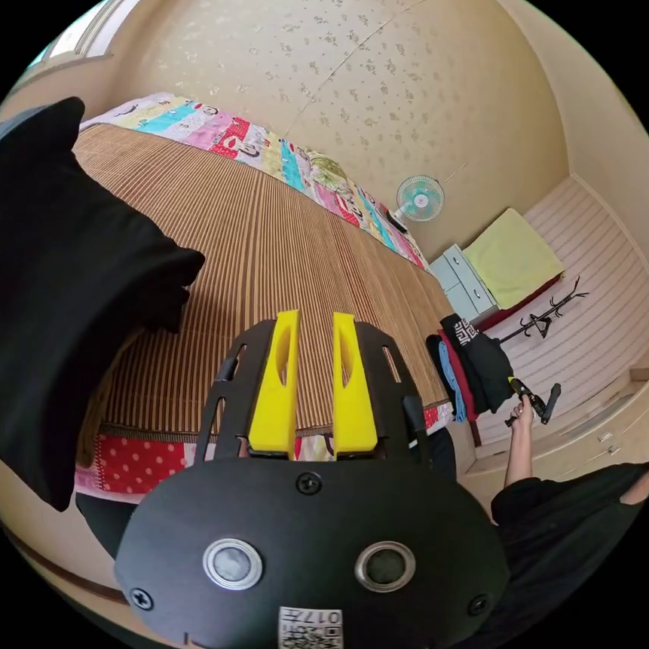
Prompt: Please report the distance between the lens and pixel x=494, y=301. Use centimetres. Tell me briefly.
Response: The depth of pixel x=494, y=301 is 180 cm.

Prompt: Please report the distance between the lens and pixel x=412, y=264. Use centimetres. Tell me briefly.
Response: The depth of pixel x=412, y=264 is 125 cm.

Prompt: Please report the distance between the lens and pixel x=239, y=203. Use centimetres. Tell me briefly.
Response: The depth of pixel x=239, y=203 is 50 cm.

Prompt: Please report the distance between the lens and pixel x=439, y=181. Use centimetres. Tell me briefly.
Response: The depth of pixel x=439, y=181 is 151 cm.

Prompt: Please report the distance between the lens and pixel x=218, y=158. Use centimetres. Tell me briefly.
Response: The depth of pixel x=218, y=158 is 56 cm.

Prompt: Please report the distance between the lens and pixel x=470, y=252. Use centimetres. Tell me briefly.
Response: The depth of pixel x=470, y=252 is 213 cm.

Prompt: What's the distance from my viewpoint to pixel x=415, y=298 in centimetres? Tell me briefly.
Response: In this image, the depth of pixel x=415, y=298 is roughly 98 cm.

